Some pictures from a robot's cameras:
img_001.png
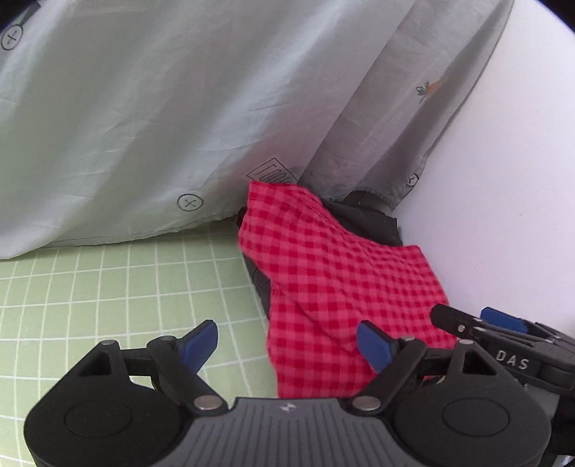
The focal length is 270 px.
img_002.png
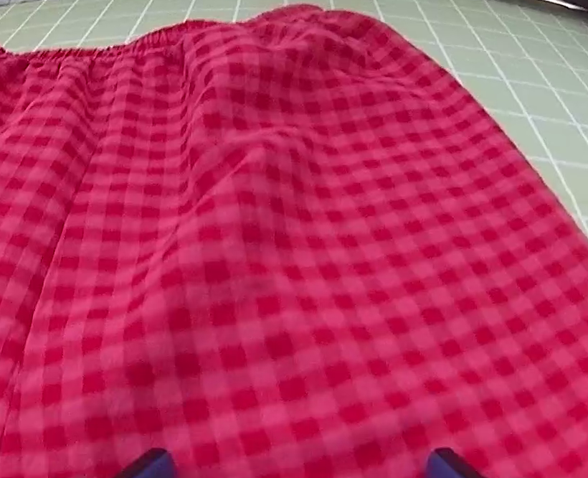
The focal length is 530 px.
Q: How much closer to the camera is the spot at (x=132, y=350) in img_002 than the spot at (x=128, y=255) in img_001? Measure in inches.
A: 5.7 inches.
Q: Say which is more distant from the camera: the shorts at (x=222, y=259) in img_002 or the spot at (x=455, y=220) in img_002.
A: The spot at (x=455, y=220) in img_002.
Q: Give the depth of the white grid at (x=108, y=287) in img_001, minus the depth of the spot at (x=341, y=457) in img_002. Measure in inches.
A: 4.6 inches.
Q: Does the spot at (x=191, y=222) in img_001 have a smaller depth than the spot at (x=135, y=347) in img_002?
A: No.
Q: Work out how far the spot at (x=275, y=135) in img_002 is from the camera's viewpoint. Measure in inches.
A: 9.1 inches.
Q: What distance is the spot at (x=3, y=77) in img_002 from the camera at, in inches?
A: 11.4 inches.
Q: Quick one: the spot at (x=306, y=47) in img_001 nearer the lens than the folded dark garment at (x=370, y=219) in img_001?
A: Yes.
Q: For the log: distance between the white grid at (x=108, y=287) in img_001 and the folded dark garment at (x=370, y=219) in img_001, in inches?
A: 13.9 inches.
